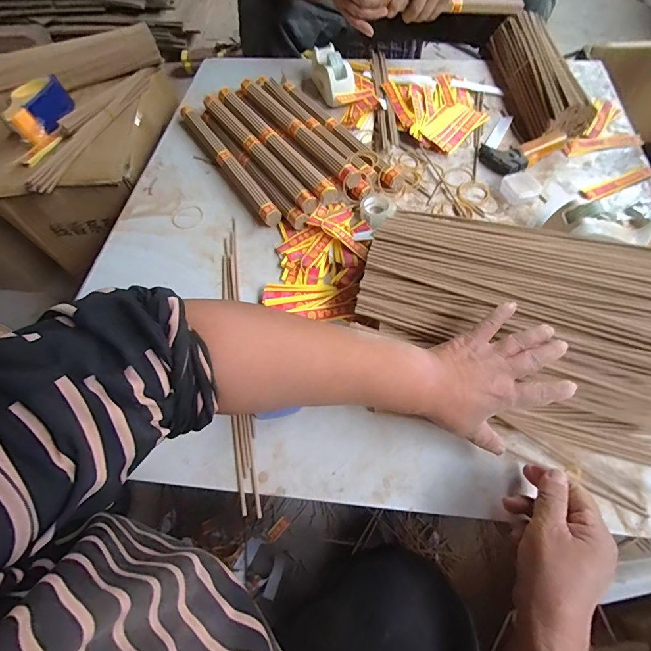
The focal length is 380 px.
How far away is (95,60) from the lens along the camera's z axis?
2.468 ft

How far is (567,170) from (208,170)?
558 mm

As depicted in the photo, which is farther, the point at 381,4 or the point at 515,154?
the point at 381,4

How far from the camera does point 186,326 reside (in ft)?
0.725

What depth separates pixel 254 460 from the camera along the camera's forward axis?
1.299 ft

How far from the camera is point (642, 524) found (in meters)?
0.344

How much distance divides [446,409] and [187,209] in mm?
467

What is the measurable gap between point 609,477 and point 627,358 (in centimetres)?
11.8

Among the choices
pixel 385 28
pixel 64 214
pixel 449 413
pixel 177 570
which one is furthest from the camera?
pixel 385 28

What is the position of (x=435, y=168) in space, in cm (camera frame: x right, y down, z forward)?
(17.2, -24.6, 57.2)

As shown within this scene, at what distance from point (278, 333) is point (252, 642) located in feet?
0.626

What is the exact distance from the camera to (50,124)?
71.1cm

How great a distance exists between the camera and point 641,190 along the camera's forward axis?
0.523 metres

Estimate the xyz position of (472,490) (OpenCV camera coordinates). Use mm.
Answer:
(141, 157, 367)

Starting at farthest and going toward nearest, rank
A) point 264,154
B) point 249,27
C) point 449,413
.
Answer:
1. point 249,27
2. point 264,154
3. point 449,413

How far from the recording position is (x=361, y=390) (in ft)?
0.928

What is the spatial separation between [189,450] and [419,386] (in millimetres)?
255

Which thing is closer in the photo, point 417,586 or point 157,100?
point 417,586

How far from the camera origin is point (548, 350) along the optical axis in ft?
1.119

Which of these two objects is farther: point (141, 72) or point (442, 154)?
point (141, 72)

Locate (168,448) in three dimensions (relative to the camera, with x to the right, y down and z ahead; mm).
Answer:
(-163, 127, 412)

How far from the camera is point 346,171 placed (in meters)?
0.520

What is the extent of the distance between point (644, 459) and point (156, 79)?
1017mm
